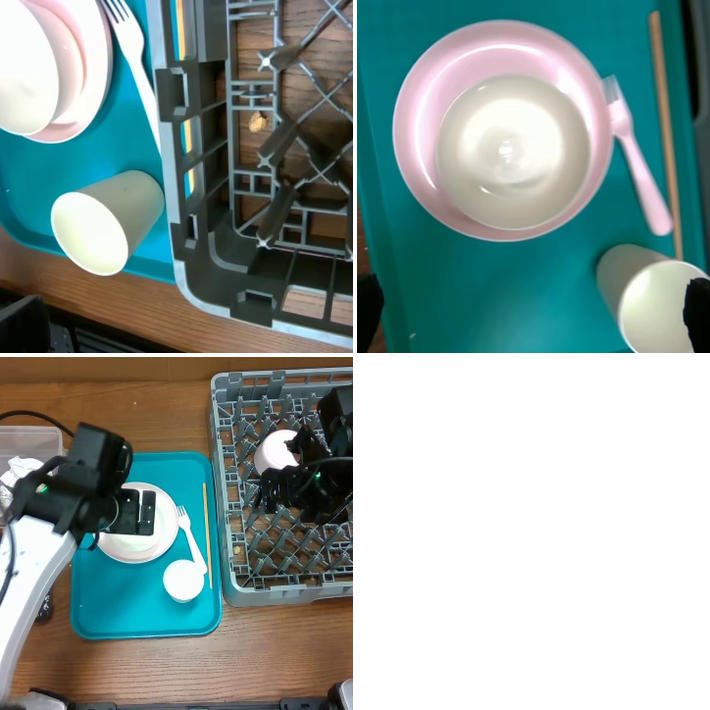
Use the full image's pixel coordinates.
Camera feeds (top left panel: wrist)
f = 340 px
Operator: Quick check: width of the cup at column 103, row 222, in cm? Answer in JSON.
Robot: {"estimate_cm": 6.9}
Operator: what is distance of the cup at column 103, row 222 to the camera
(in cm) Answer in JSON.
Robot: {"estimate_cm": 27.0}
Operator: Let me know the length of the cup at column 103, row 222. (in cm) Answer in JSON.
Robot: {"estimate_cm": 9.8}
